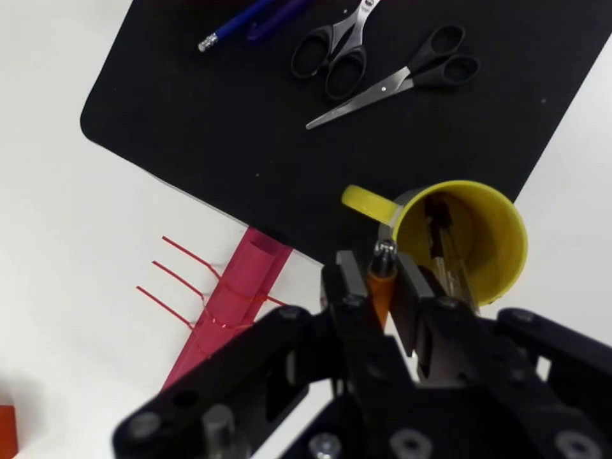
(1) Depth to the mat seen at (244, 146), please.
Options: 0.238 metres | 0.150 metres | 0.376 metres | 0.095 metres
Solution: 0.376 metres
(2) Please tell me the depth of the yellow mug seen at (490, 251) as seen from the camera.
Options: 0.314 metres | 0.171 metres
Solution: 0.314 metres
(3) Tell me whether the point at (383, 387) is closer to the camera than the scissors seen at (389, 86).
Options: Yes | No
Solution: Yes
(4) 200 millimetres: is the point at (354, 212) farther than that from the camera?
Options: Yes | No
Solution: Yes
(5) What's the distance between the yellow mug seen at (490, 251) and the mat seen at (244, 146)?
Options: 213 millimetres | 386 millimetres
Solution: 213 millimetres
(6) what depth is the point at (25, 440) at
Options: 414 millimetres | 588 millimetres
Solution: 414 millimetres
